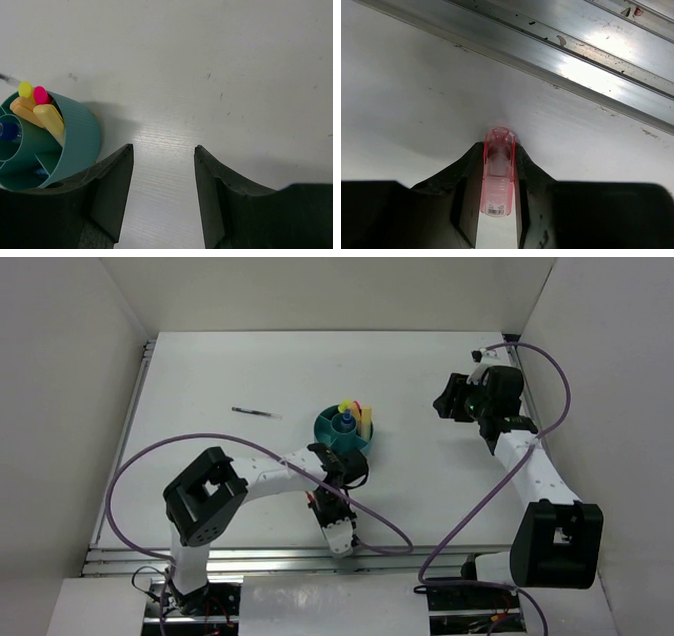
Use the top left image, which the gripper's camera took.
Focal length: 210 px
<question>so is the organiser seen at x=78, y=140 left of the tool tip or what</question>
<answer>Yes</answer>
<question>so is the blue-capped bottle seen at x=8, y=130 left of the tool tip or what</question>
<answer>Yes</answer>
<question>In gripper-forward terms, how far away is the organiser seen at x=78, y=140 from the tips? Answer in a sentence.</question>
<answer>The forward distance from the fingertips along the gripper's pointing direction to the organiser seen at x=78, y=140 is 3.2 inches.</answer>
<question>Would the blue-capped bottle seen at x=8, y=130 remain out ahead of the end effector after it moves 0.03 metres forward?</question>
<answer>Yes</answer>
